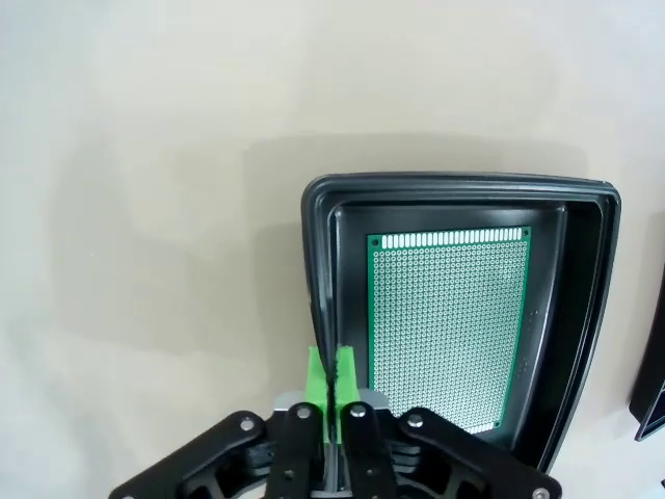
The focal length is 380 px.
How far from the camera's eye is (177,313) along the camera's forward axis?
15.7 centimetres

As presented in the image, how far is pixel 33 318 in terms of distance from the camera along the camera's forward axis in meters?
0.149

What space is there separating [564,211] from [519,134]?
1.84 inches

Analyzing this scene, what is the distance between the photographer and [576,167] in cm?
16.2

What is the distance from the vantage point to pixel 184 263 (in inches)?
5.99

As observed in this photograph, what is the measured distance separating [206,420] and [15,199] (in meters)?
0.149

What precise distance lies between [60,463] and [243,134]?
0.239m

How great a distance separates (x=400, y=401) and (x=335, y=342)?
77mm

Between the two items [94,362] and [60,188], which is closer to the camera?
[60,188]

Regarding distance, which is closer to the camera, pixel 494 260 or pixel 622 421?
pixel 494 260

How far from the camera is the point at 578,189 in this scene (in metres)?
0.126

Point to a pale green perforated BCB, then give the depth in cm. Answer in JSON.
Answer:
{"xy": [447, 313], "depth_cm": 17.2}

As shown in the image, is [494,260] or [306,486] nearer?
[306,486]

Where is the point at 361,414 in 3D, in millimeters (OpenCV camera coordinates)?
(8, 47, 104)

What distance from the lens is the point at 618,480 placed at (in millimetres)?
256

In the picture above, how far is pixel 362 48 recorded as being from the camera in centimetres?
13.8

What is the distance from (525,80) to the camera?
14.8 cm

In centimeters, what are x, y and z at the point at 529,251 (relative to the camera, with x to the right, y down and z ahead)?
(9.7, -0.2, 16.8)
